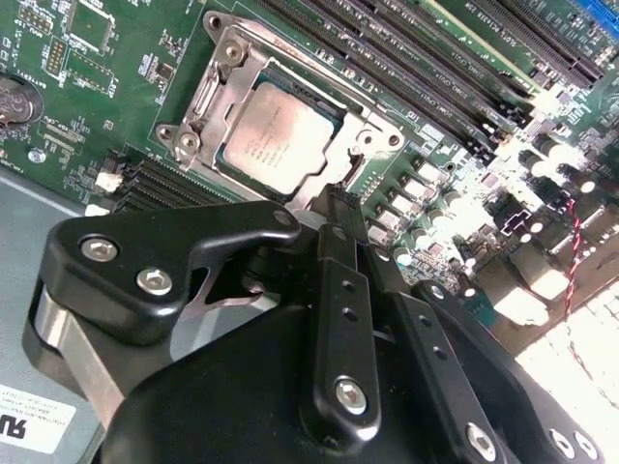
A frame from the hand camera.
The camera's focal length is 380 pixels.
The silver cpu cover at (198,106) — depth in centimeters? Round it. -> 17
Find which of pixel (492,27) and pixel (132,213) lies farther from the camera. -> pixel (492,27)
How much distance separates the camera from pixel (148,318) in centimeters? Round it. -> 7
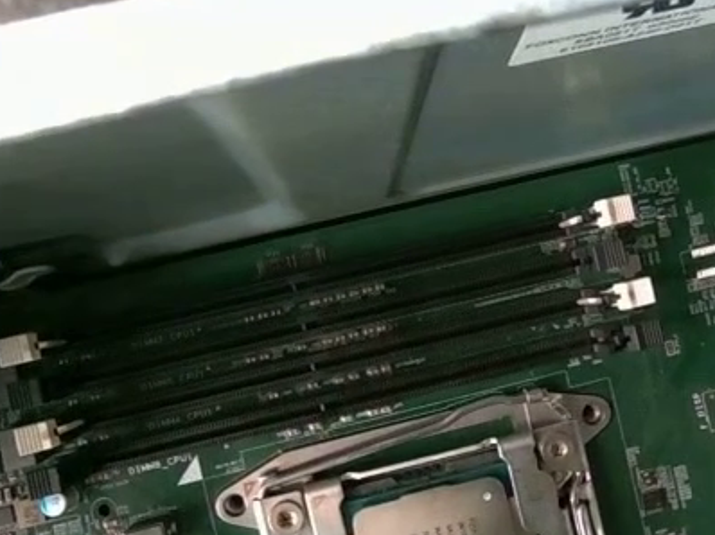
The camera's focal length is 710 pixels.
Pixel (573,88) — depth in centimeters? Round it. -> 10
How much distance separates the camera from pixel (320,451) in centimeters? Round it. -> 18
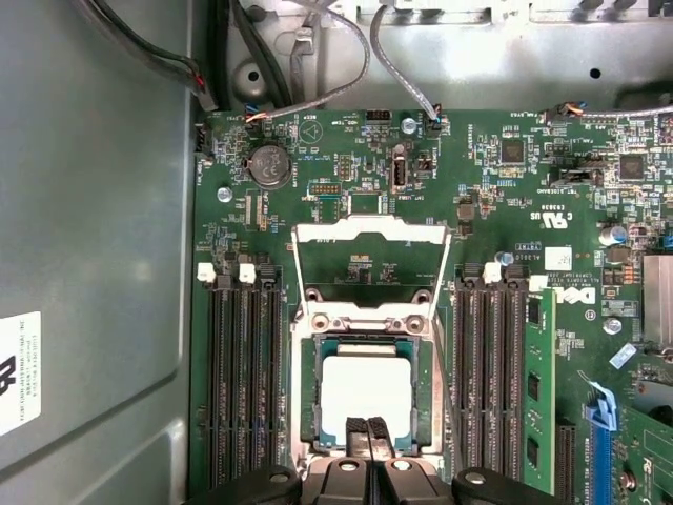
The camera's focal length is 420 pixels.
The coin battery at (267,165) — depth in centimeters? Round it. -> 21
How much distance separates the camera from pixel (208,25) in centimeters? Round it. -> 23
